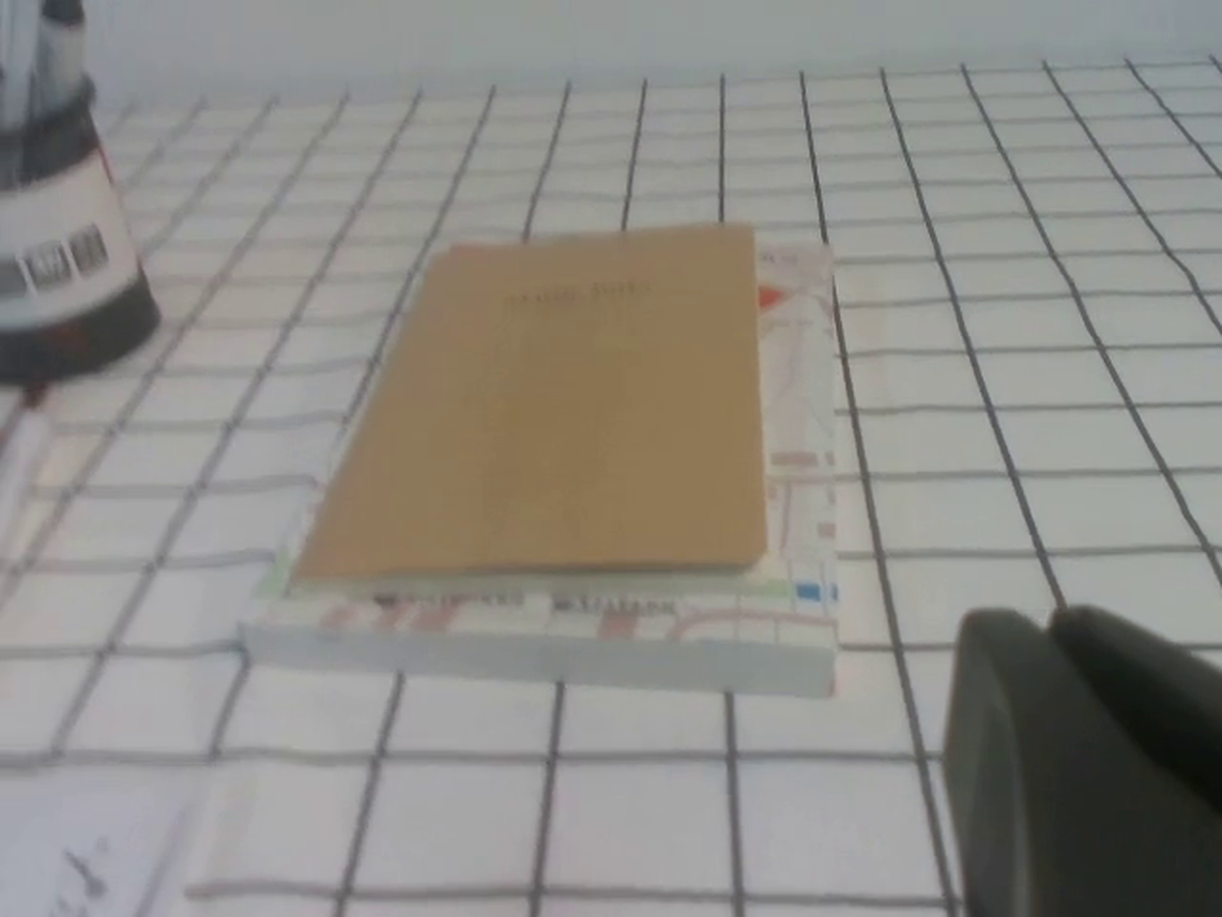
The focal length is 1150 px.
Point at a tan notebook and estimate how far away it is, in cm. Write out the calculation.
Pixel: (562, 419)
Opposite edges: (366, 412), (758, 394)
Span in the image = sqrt((758 - 366)^2 + (412 - 394)^2) = 392 px
Real span ≈ 14.0 cm
Depth = focal length * real span / span in the image = 1150 * 14.0 / 392 = 41.1 cm
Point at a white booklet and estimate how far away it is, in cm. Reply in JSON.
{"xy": [757, 629], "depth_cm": 31.9}
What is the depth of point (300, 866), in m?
0.293
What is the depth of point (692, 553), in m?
0.332
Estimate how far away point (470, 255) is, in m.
0.504
